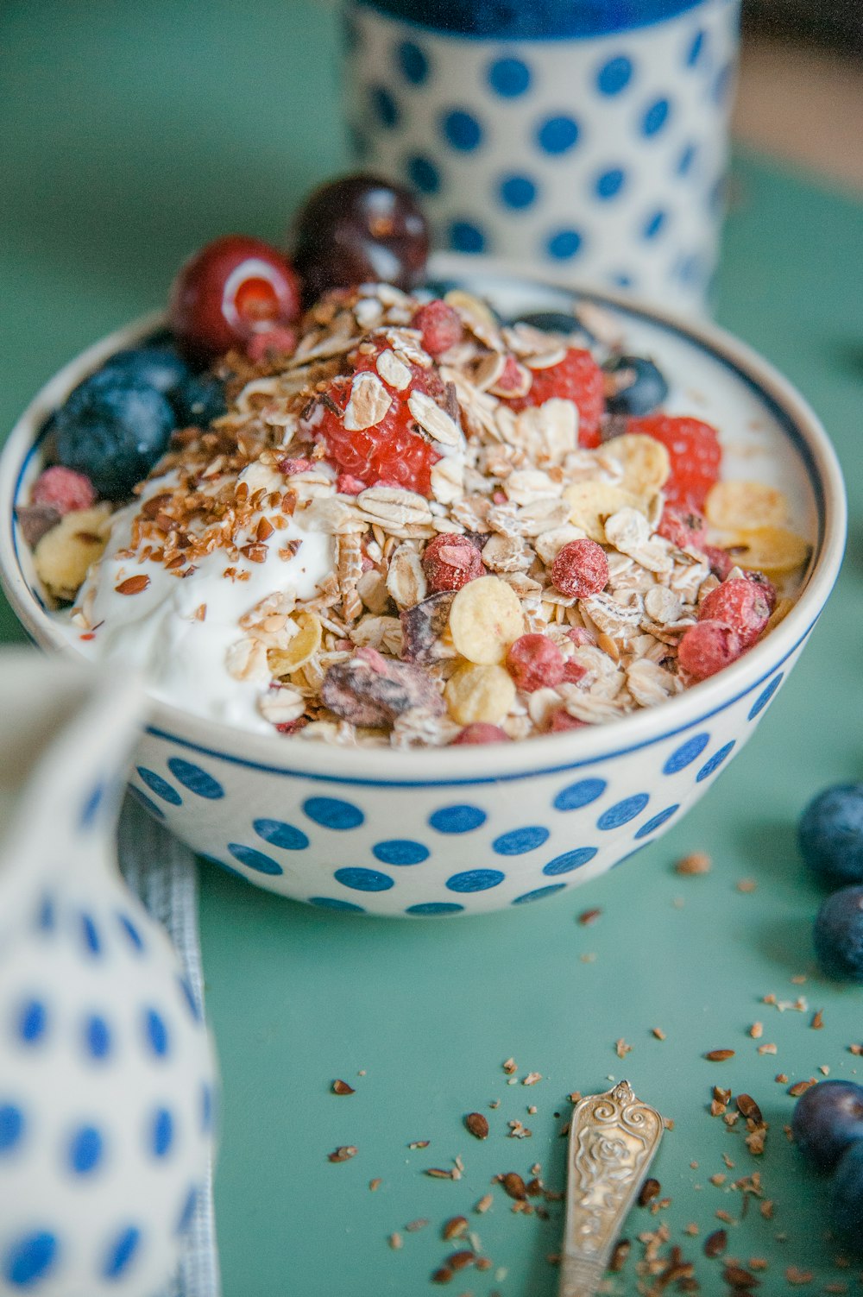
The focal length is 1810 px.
> Jaw opening for the dark cherry at (358,236) (inches)? A rough figure will do.
1 inch.
> In the real world, how wide is the red cherry at (231,296) (inches)? A rough figure will do.
1 inch.
> Which is farther from the spot the photo was taken from, the dark cherry at (358,236) or the red berry piece at (373,441)?
1: the dark cherry 2: the red berry piece
1: the dark cherry
> Depth reading at the red cherry at (231,296)?
1: 7 inches 2: 12 inches
2: 12 inches
> Please tell me the depth of the freeze-dried raspberry at (571,388) as seen from the camera.
1: 6 inches 2: 11 inches 3: 21 inches
2: 11 inches
> is the red berry piece at (373,441) thinner than 0.3 inches across
1: No 2: Yes
1: No
